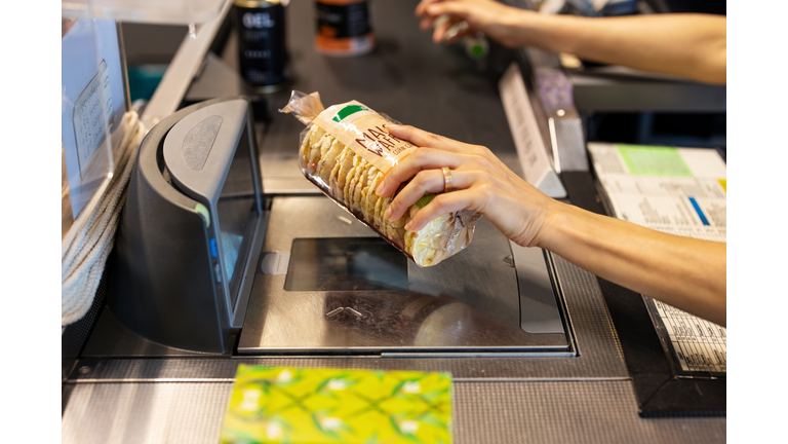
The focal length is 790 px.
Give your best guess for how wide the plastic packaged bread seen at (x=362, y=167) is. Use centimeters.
Roughly 8.2 cm
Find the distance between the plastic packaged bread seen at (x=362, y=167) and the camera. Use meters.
Roughly 0.711 m
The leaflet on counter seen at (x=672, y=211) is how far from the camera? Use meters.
Roughly 0.891 m
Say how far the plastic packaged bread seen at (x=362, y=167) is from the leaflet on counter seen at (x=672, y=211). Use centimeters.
Roughly 38.9 cm
